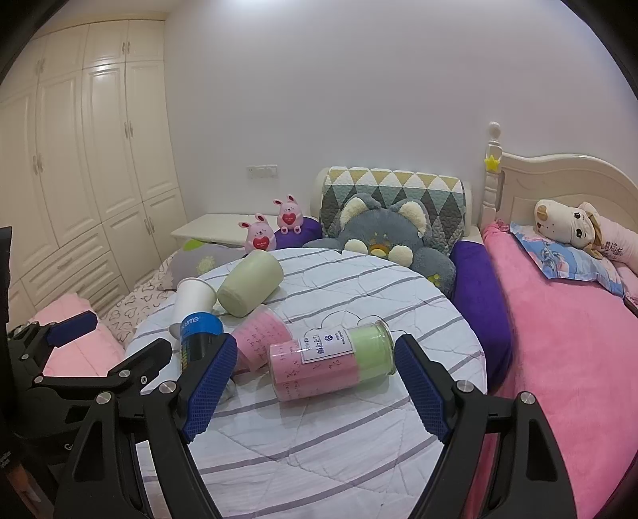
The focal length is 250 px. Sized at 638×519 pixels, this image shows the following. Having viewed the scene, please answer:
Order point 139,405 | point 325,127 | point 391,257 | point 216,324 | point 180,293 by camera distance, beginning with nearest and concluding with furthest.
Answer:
point 139,405
point 216,324
point 180,293
point 391,257
point 325,127

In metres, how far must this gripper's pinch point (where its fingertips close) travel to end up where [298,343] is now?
0.13

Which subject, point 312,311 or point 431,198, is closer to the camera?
point 312,311

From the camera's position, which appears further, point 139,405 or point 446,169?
point 446,169

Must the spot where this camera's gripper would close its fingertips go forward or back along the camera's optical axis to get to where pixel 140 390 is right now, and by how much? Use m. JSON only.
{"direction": "back", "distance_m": 0.037}

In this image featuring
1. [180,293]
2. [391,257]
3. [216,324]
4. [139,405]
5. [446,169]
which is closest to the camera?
[139,405]

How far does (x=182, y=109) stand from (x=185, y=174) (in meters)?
0.56

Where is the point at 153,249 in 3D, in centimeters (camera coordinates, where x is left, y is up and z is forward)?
(133.5, 20.1, 172.4)

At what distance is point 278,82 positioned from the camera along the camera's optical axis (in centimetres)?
105.4

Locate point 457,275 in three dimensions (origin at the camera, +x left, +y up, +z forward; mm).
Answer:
(-478, -7, 721)

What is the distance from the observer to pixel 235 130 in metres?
1.33

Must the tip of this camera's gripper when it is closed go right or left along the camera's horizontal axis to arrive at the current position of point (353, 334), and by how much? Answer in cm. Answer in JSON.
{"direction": "right", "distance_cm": 4.0}

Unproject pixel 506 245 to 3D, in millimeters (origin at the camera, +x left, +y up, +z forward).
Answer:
(-805, 118, 797)

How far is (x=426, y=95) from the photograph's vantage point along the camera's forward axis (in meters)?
0.82

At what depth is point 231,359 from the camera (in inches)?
4.19

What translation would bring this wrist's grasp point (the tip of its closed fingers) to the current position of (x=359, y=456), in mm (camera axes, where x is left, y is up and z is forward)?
(-42, -139, 57)

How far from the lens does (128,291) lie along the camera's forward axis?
154.8cm

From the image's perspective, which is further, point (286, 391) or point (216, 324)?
point (216, 324)

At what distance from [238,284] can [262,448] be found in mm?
242

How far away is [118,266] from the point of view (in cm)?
143.2

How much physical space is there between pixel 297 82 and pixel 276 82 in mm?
137

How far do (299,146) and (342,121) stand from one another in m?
0.29

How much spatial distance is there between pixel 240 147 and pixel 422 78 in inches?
45.24

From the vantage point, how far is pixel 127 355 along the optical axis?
1.009ft

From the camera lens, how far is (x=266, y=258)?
0.41 m

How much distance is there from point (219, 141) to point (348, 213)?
110.5 cm

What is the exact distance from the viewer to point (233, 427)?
22.2 cm
